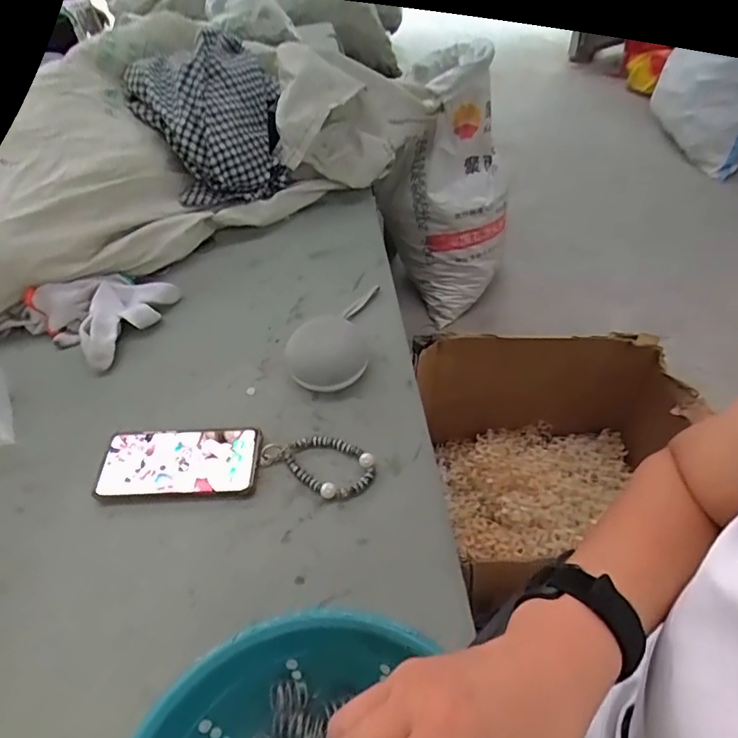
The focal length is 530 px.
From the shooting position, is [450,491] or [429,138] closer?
[450,491]

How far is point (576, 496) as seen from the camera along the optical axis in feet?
3.688

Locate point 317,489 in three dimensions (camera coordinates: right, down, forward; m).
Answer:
(-0.052, 0.124, 0.540)

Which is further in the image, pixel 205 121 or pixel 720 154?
pixel 720 154

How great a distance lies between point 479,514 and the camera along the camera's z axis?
1161mm

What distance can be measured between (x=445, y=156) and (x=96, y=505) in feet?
3.819

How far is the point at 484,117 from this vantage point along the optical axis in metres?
1.306

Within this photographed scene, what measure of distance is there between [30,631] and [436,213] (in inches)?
48.90

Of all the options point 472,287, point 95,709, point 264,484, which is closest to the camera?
point 95,709

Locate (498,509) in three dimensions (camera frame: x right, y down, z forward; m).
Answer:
(0.279, 0.302, 1.137)

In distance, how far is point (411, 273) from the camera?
159.7 cm

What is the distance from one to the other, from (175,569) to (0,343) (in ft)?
1.424

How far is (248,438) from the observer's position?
57.1 cm

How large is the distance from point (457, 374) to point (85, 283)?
716 mm

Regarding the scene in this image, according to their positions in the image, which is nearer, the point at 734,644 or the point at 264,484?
the point at 734,644

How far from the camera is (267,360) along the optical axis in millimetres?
672

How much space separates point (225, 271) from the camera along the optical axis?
77.6cm

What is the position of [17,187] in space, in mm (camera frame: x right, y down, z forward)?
(-458, -236, 690)

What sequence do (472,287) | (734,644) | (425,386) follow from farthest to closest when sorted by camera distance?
(472,287) → (425,386) → (734,644)

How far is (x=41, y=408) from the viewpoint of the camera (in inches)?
24.48

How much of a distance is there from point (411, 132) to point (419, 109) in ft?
0.139

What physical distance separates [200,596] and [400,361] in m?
0.331

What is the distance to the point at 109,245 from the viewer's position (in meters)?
0.734
